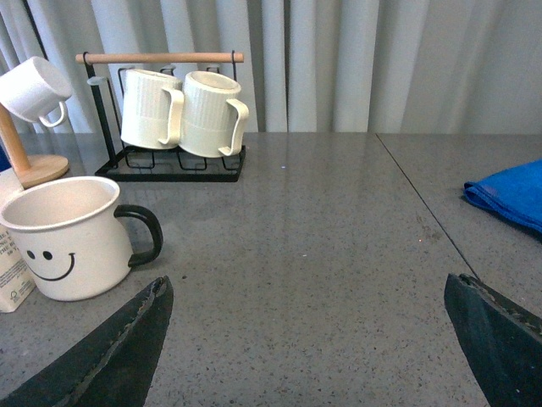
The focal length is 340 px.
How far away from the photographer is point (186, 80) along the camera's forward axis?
1.429 ft

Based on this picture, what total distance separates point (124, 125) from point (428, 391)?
46.5 cm

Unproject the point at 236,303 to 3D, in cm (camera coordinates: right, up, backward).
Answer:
(-3.1, -8.6, -30.4)

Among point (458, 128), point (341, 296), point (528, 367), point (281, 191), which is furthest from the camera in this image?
point (458, 128)

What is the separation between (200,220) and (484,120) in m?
0.67

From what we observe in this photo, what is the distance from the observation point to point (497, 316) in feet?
0.26

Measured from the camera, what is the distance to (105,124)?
0.54 m

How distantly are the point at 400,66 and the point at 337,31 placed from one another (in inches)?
5.59

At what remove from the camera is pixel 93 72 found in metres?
0.50

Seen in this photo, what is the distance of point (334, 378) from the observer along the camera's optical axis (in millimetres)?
243

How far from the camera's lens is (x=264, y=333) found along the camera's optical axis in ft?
0.91

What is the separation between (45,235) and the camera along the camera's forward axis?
0.26 meters

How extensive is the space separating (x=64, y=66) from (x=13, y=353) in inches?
24.11

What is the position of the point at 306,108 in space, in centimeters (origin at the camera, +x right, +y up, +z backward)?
(7.4, 21.0, -71.8)

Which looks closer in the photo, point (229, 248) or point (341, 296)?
point (341, 296)

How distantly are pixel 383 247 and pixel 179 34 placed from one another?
553 millimetres

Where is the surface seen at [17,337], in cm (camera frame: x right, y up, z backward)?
(-20.8, -10.7, -27.4)

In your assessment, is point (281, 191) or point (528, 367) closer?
point (528, 367)

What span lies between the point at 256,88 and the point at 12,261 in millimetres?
552

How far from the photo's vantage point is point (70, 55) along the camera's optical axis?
2.212 ft

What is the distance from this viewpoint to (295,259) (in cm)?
35.7

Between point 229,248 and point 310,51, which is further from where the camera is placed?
point 310,51

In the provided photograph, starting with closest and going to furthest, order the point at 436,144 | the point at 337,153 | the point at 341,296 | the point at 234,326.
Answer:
1. the point at 234,326
2. the point at 341,296
3. the point at 337,153
4. the point at 436,144
